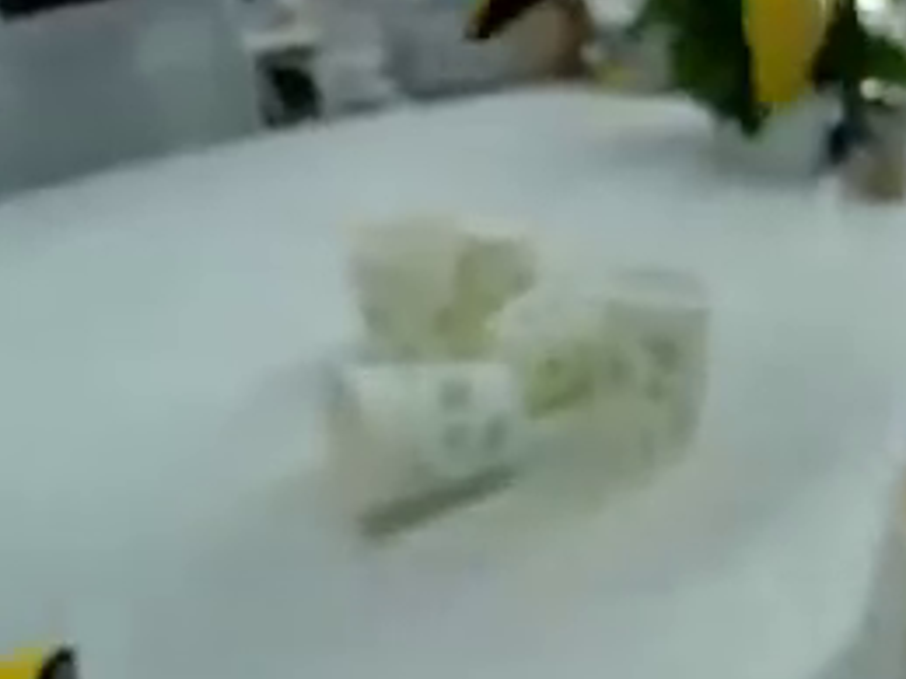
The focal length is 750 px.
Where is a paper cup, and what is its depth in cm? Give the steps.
Pixel: (418, 432)
Edges: (425, 367), (429, 503)
Size in pixels = √((429 - 425)² + (503 - 367)²) = 136 px
Actual size ≈ 6.4 cm
Distance = focal length × actual size / size in pixels = 750 × 6.4 / 136 = 35.3 cm
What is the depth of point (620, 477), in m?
0.372
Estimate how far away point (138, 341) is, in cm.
51.4
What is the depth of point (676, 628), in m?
0.284
